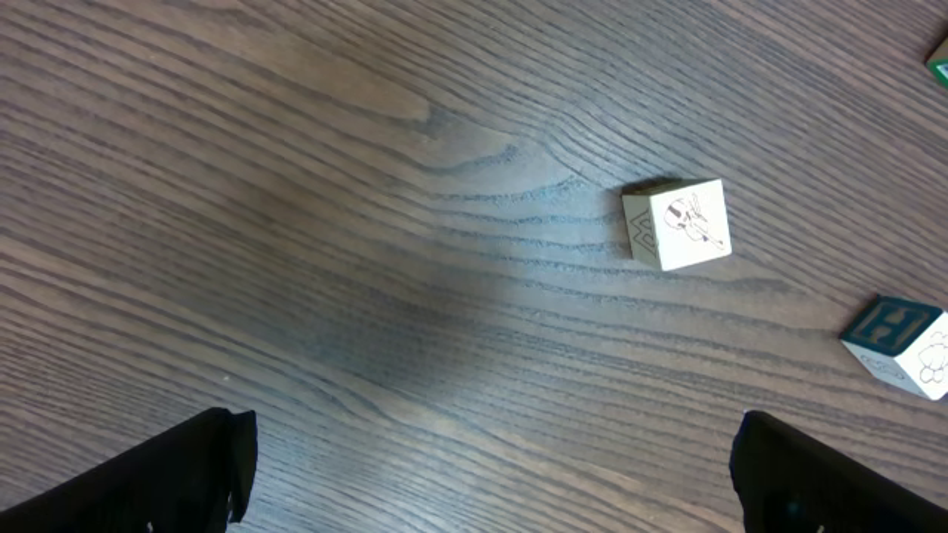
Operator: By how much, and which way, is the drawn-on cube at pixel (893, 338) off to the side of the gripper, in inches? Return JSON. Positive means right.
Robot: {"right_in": 7.5}
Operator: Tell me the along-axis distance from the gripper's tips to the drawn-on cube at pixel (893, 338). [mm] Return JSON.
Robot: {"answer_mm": 109}
